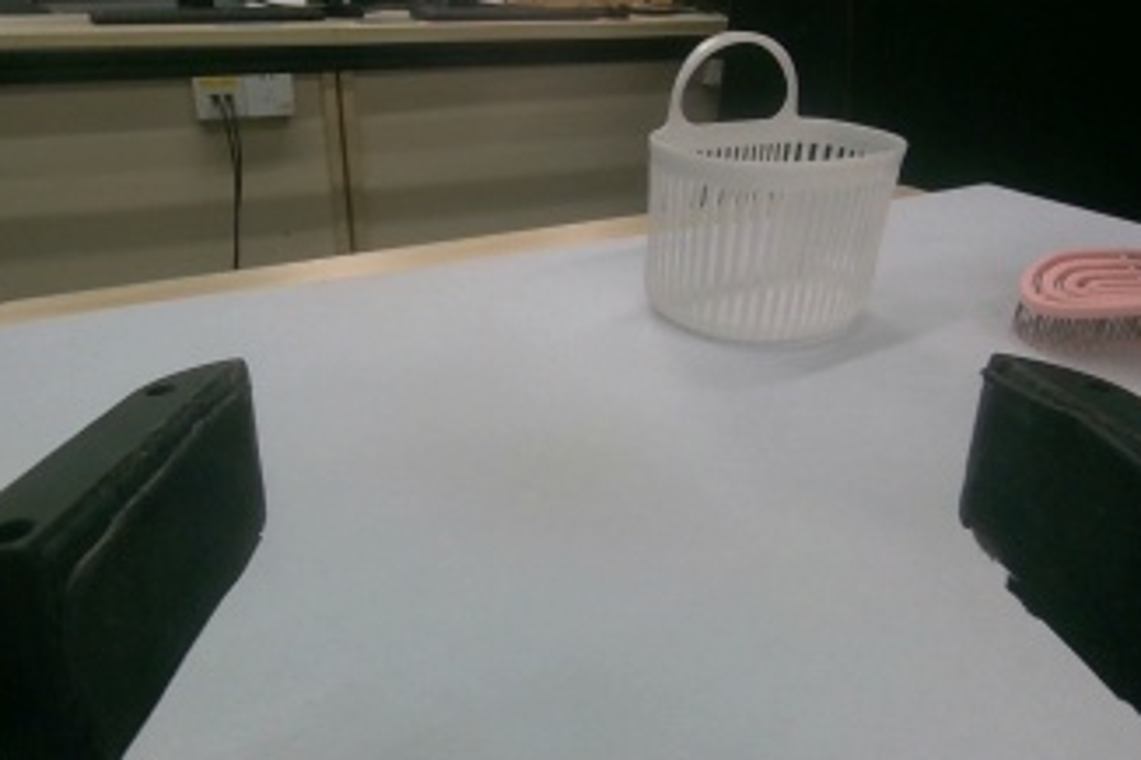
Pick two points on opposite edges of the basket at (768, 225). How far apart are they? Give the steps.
Physical span ≈ 12.0 cm
Edges: (649, 164), (884, 222)
Apparent span = sqrt((884 - 649)^2 + (222 - 164)^2) = 242 px
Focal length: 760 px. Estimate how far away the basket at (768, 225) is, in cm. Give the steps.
Depth = focal length * physical span / apparent span = 760 * 12.0 / 242 = 37.7 cm
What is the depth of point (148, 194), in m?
1.367
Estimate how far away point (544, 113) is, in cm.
163.3
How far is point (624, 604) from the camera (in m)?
0.232
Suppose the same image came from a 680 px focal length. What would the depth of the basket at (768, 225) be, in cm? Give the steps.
Depth = focal length * physical span / apparent span = 680 * 12.0 / 242 = 33.7 cm
